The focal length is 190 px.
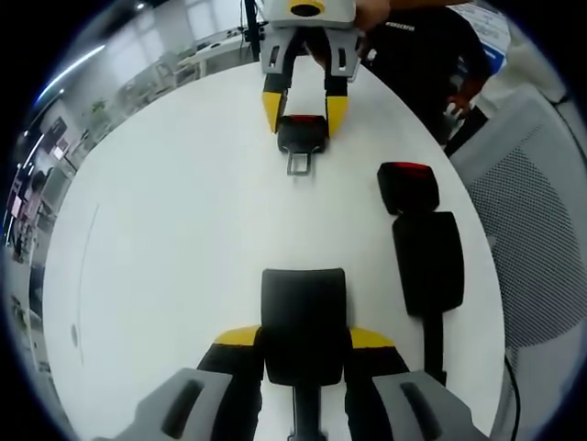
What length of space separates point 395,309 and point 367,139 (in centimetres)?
18.0

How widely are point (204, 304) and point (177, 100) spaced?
46.0 centimetres

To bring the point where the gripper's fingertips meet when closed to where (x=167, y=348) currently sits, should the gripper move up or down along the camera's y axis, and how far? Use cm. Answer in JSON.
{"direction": "down", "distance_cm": 4.0}

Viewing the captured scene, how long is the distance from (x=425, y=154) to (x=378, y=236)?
0.137 meters

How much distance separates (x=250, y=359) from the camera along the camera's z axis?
2.78 inches

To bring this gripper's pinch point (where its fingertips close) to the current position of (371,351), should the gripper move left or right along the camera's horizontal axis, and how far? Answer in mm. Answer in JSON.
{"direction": "right", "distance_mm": 29}

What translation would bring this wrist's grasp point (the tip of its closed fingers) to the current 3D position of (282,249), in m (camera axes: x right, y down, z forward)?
(-0.017, -0.046, 0.033)

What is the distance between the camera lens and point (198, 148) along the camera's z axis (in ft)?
0.680

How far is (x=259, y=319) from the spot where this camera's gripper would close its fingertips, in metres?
0.036

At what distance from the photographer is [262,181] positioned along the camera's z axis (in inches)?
6.94

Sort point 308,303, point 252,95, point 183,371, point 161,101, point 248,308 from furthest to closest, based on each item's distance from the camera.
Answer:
point 161,101
point 252,95
point 248,308
point 308,303
point 183,371

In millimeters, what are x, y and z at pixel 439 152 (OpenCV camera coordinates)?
(182, -106, 190)

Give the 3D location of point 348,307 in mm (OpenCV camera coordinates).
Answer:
(34, 53, 129)

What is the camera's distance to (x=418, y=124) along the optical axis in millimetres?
214

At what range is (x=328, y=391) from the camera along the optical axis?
104mm

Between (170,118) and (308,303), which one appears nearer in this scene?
(308,303)

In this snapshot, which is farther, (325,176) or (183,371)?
(325,176)

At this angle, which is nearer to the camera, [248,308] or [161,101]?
[248,308]

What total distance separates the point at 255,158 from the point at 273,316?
15.7 centimetres

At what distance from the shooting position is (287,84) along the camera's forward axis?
0.159m

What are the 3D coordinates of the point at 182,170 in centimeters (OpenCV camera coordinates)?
(-14.1, -7.5, 19.3)

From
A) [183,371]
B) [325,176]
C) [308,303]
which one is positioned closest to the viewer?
[183,371]

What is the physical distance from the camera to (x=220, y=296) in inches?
5.33

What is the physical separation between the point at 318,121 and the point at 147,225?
8.55 inches

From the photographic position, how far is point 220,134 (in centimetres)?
21.4

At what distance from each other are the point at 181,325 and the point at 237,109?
286 mm

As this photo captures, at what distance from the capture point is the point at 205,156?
198mm
